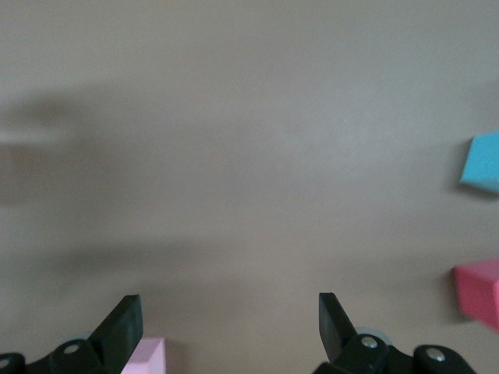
To come in line with the gripper, the pink block at (477, 278) has to travel across the image to the left.
Horizontal side of the light blue block at (480, 173) where the fingertips appear: left
the on-screen vertical direction for getting the pink block at (477, 278) to the light blue block at (480, 173) is up
